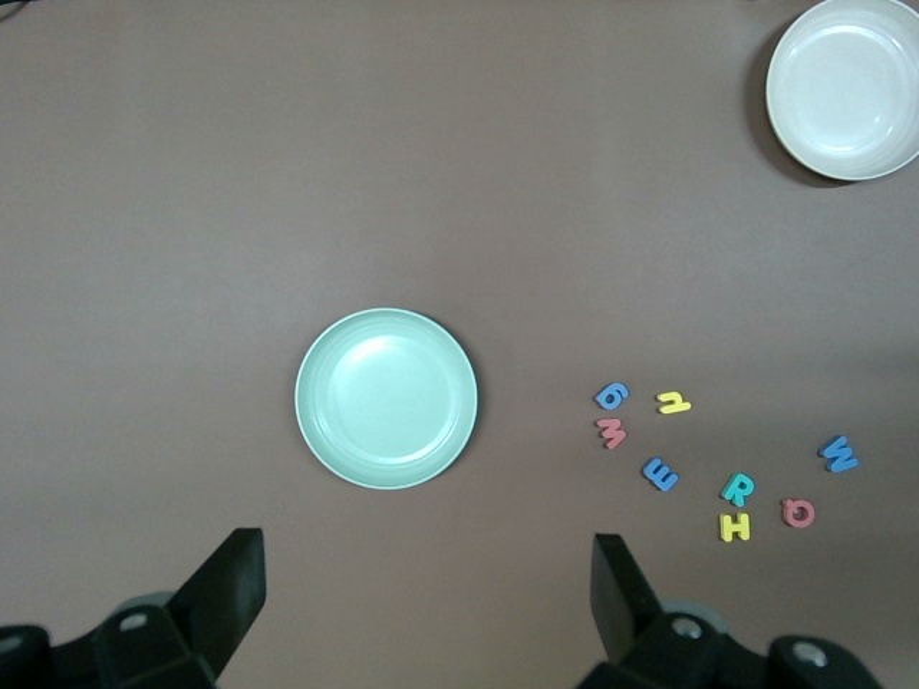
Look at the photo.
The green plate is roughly 19.8 centimetres across.
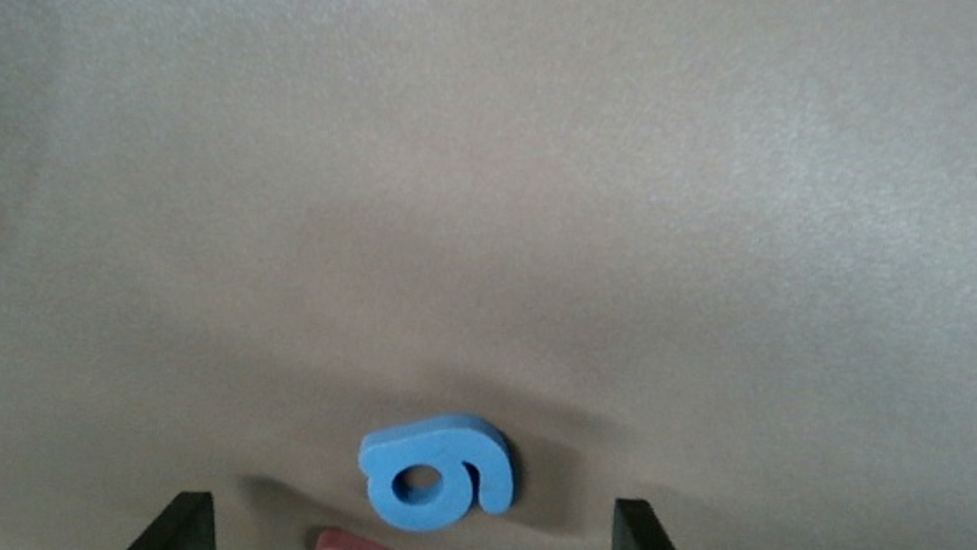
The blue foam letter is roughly 3.2 centimetres across.
